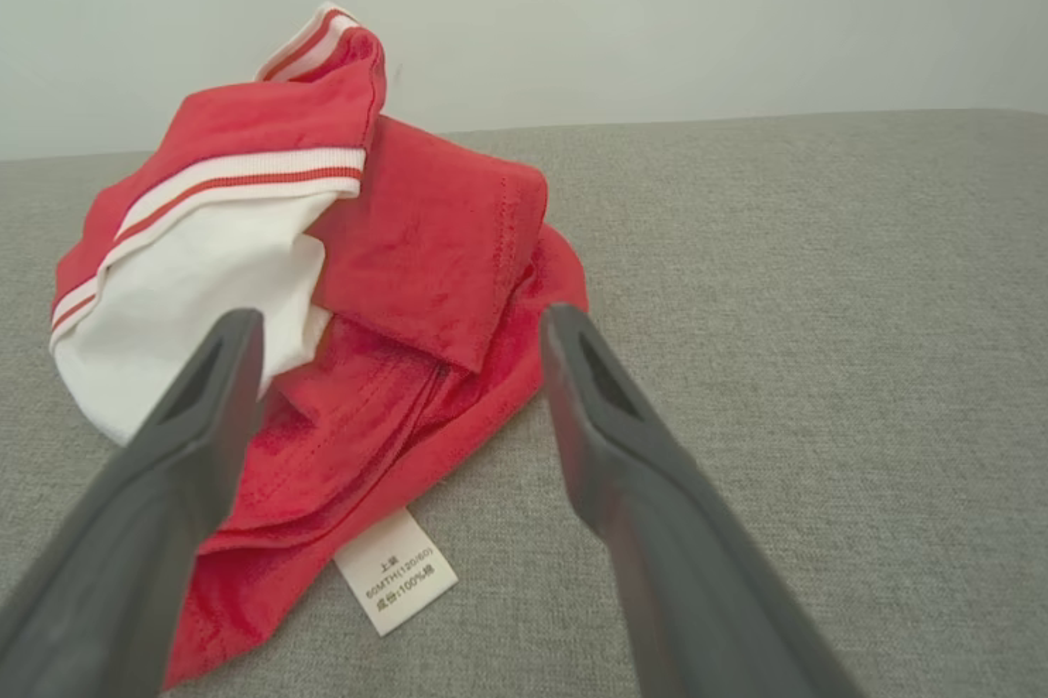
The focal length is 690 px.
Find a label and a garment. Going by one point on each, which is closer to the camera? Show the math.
Label: at (399, 571), depth ≈ 19.3 cm
Garment: at (425, 242), depth ≈ 21.9 cm
Depths: 19.3 < 21.9
Answer: label
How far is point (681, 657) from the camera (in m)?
0.062
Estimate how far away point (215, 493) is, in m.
0.086
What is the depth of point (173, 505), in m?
0.077
